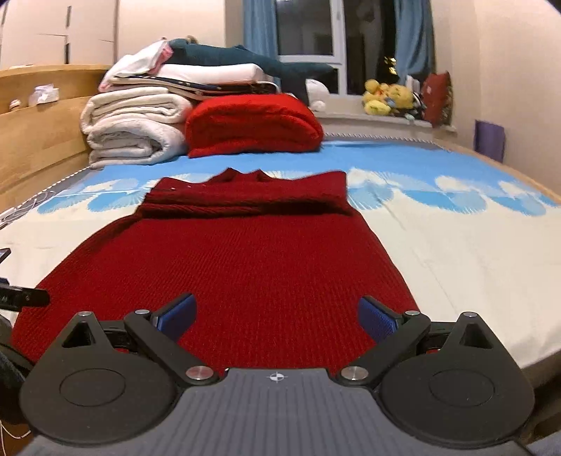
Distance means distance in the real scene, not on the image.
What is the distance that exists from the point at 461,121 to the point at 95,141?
2.15 meters

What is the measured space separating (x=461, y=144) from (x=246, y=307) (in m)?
1.78

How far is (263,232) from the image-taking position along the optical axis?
0.42 metres

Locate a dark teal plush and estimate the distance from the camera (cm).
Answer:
(245, 56), 105.7 cm

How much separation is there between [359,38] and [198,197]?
93.81 inches

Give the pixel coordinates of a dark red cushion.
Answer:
(437,98)

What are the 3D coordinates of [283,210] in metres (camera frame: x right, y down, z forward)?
(0.012, -0.045, 0.479)

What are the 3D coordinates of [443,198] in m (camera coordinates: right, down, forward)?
(0.424, -0.095, 0.574)

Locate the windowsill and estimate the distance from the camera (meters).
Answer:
(379, 121), 1.435 meters

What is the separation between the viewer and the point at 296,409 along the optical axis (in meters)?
0.05

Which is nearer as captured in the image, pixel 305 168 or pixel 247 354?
pixel 247 354

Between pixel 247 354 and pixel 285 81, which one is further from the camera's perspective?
pixel 285 81

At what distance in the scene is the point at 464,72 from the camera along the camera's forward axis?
44.36 inches

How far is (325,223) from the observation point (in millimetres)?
438

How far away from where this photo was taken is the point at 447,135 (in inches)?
55.15

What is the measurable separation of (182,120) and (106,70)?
2.551ft

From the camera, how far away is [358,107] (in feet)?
6.89

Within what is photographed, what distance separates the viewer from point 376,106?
1.41 meters

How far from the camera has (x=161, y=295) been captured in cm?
29.4
